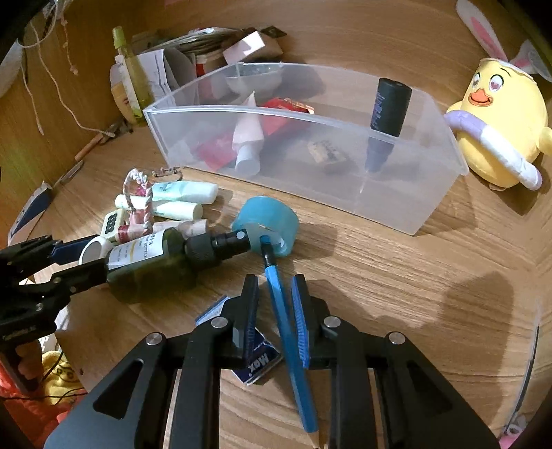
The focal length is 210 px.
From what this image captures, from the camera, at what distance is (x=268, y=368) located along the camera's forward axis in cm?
9.7

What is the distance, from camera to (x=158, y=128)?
0.168m

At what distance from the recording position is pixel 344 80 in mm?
195

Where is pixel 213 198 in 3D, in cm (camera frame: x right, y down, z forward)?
(-4.9, -2.6, 17.2)

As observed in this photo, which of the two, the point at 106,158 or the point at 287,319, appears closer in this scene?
the point at 287,319

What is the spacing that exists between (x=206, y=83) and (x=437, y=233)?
28.7 centimetres

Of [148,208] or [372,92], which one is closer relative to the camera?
[148,208]

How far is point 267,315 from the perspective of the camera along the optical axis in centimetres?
12.0

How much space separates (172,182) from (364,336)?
191mm

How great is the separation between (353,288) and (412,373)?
0.257 ft

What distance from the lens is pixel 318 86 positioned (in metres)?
0.215

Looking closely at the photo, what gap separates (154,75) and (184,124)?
220 millimetres

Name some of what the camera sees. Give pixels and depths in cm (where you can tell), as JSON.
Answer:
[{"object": "yellow plush chick", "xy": [500, 121]}, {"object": "small blue box", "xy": [259, 366], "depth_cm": 9.7}, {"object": "blue tape roll", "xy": [269, 217], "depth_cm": 12.0}, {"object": "blue pencil", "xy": [283, 311], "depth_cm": 11.1}]

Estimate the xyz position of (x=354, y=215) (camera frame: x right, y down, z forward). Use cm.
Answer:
(6.4, -1.1, 15.8)

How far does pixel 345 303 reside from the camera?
120 millimetres

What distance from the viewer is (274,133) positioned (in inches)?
5.05

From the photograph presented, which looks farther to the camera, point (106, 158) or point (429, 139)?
point (106, 158)

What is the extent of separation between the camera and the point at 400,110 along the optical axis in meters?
0.115
